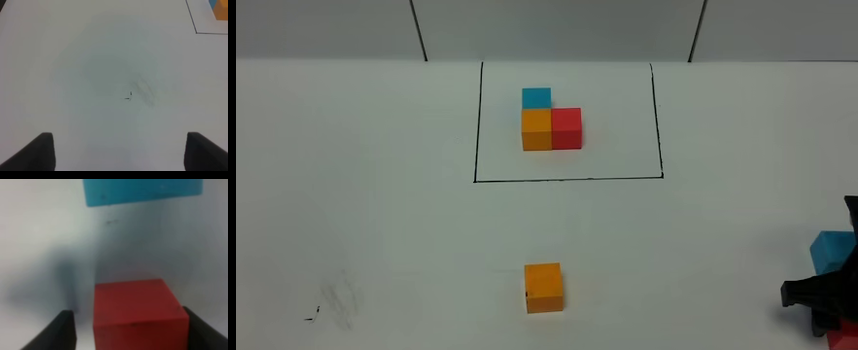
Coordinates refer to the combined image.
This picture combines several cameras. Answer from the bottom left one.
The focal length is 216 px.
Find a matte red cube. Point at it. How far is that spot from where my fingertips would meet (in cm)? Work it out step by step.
Where the fingertips would meet: at (119, 318), depth ≈ 12.0 cm
Matte red cube: at (137, 310), depth ≈ 9.8 cm
Ahead = object depth - fingertip depth = 9.8 - 12.0 = -2.2 cm
Right of the fingertips ≈ 0.8 cm
Down from the fingertips ≈ -0.9 cm
Straight-line distance = √(ahead² + right² + down²) = √((-2.2)² + 0.8² + (-0.9)²) = 2.5 cm
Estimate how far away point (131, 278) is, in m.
0.129
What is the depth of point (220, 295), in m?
0.136
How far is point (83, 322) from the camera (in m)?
0.135
